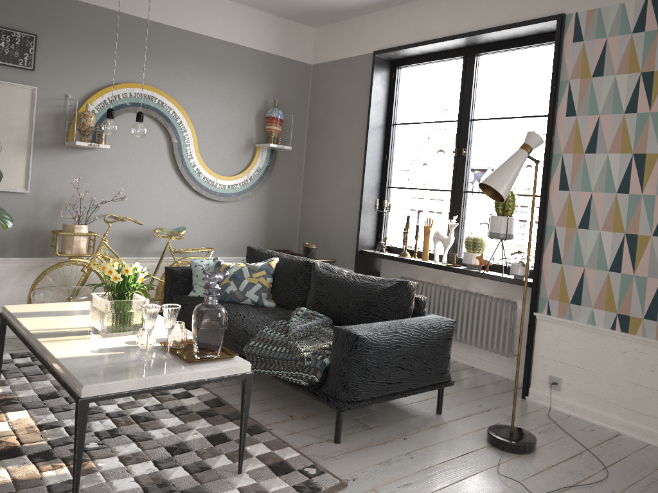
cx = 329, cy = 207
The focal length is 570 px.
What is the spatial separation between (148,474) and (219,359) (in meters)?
0.56

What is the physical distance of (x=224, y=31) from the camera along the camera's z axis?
17.3 feet

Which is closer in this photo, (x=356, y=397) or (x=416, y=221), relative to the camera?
(x=356, y=397)

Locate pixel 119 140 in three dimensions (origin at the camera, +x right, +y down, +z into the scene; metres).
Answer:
(-1.74, -0.56, 4.74)

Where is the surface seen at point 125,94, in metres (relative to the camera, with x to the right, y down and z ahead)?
(-1.68, -0.94, 4.70)

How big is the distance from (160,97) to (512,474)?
3882 mm

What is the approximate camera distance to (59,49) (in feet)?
14.4

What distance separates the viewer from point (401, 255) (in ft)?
16.1

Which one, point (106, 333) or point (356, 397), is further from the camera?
point (356, 397)

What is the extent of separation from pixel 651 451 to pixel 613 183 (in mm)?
1552

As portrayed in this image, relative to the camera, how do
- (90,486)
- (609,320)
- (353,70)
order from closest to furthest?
(90,486) < (609,320) < (353,70)

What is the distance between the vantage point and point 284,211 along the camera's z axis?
587 centimetres

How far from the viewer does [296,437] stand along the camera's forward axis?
116 inches

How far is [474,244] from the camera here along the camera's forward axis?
4.38 m

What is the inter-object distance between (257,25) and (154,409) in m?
3.75

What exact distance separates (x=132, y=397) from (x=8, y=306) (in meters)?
0.85

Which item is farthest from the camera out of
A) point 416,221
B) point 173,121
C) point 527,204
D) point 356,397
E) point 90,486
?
point 416,221

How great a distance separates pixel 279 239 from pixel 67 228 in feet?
7.03

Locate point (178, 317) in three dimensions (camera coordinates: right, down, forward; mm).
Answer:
(-1106, 810, 4191)

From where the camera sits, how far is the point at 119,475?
238 cm

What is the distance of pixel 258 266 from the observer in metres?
4.27

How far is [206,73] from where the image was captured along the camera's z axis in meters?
5.19

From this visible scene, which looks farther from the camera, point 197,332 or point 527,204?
point 527,204
